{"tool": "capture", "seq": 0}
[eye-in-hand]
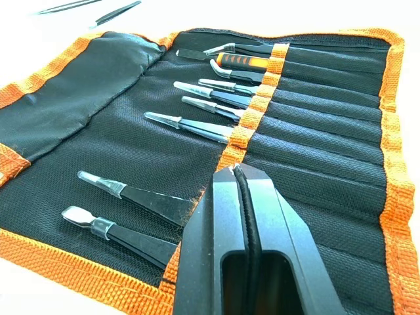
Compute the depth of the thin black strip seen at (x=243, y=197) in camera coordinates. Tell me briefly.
That's 2.9 inches.
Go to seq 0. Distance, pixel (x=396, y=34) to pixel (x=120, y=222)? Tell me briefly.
Around 8.8 inches.
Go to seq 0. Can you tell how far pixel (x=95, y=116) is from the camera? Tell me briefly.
It's roughly 6.3 inches from the lens.
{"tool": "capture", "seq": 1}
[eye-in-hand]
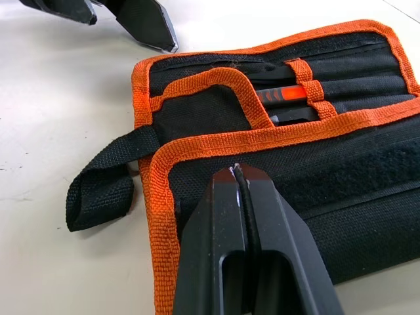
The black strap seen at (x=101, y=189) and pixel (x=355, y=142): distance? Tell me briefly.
Roughly 4.5 inches.
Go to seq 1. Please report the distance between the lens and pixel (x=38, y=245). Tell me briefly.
4.2 inches or so.
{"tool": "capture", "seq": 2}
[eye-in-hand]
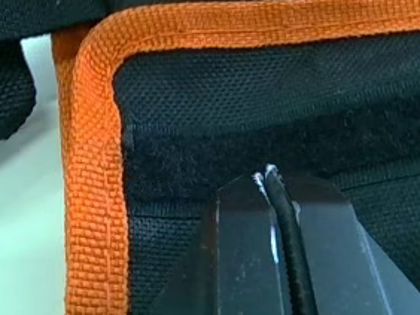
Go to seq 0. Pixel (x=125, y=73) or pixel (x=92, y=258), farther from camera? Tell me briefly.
Pixel (x=125, y=73) is farther.
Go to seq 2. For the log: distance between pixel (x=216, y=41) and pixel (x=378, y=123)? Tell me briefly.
About 1.4 inches apart.
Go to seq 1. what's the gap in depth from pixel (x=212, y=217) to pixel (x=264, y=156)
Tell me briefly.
2.1 inches farther.
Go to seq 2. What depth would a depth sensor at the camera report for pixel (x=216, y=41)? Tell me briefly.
I'd estimate 4.5 inches.
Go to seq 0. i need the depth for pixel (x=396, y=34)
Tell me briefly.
7.4 inches or so.
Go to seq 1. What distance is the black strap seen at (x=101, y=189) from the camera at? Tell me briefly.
4.3 inches or so.
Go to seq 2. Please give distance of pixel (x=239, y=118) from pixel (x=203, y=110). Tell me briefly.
Somewhere around 0.3 inches.
